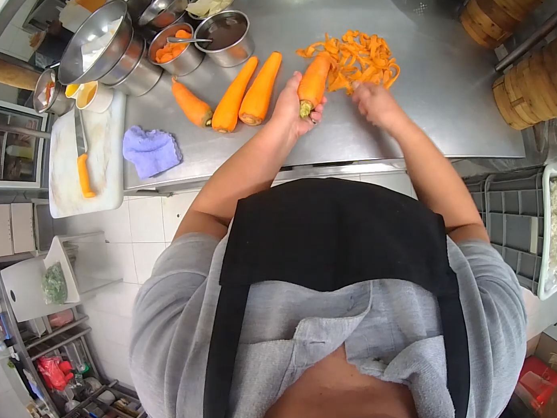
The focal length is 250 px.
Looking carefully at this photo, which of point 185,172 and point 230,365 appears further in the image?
point 185,172

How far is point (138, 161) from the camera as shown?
48.6 cm

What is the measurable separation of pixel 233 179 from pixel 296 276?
8.56 inches

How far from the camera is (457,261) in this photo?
0.180 meters

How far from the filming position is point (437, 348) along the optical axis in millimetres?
120

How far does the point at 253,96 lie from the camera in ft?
1.420

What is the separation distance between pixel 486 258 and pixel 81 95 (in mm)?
913

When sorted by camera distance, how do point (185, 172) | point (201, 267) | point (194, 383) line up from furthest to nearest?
1. point (185, 172)
2. point (201, 267)
3. point (194, 383)

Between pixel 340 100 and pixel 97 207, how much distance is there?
0.658 m

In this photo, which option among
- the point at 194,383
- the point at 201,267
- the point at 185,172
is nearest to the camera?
the point at 194,383

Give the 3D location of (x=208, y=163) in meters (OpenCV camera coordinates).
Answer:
(-0.148, -0.096, 0.500)

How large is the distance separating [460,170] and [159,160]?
3.413ft

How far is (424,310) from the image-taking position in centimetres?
15.2

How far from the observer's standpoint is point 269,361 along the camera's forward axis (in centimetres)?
12.8

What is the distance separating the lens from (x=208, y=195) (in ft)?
1.166

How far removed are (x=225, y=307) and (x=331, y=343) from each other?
0.080 meters

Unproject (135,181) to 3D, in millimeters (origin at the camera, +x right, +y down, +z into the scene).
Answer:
(-357, -69, 535)

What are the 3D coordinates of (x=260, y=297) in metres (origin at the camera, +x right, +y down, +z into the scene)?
(-0.013, 0.065, 0.173)

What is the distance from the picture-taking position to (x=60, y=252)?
1.054 meters

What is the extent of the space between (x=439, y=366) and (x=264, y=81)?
0.502 metres

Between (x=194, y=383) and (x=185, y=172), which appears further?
(x=185, y=172)

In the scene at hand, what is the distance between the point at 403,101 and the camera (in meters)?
0.437
